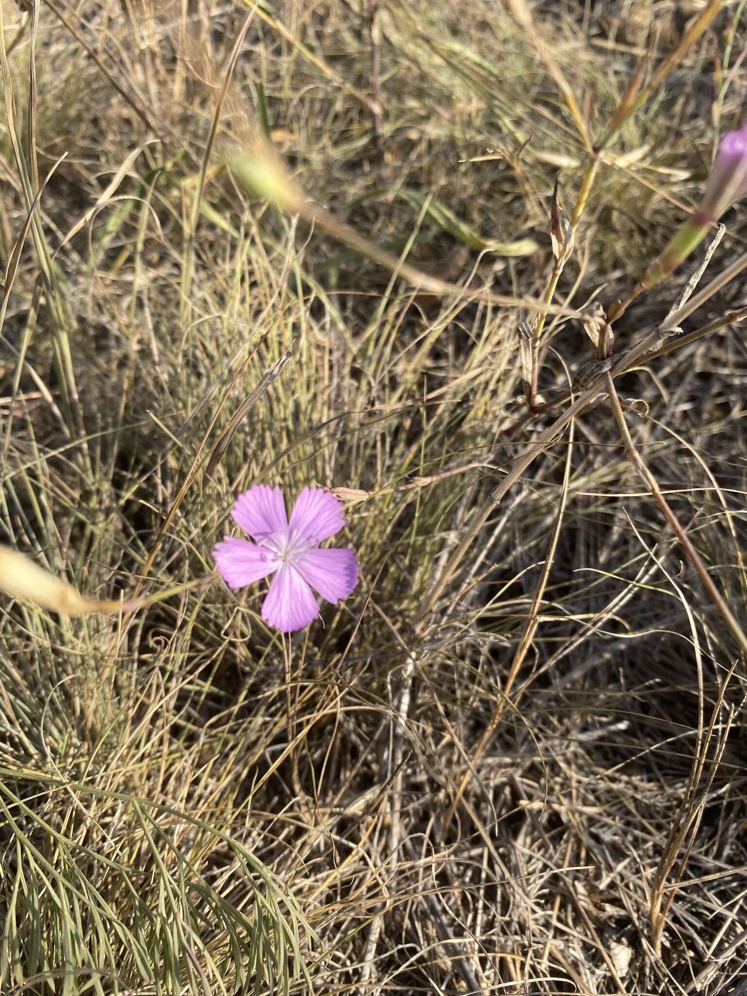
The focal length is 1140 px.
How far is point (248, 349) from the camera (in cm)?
27.9
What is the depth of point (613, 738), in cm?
27.9
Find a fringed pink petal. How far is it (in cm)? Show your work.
Pixel: (289, 602)
Endpoints: (287, 564), (291, 631)
Size in the image = √((291 − 287)² + (631 − 564)²) = 67 px
True size ≈ 1.2 cm
Distance = focal length × true size ÷ size in the image = 1140 × 1.2 ÷ 67 = 20.4 cm
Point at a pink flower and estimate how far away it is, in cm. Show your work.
Pixel: (288, 553)
Endpoints: (250, 488), (318, 614)
Size in the image = √((318 − 250)² + (614 − 488)²) = 143 px
True size ≈ 2.6 cm
Distance = focal length × true size ÷ size in the image = 1140 × 2.6 ÷ 143 = 20.7 cm
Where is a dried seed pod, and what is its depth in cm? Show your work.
Pixel: (526, 353)
Endpoints: (525, 322), (526, 392)
Size in the image = √((526 − 525)² + (392 − 322)²) = 70 px
True size ≈ 1.3 cm
Distance = focal length × true size ÷ size in the image = 1140 × 1.3 ÷ 70 = 21.2 cm
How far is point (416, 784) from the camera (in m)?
0.273
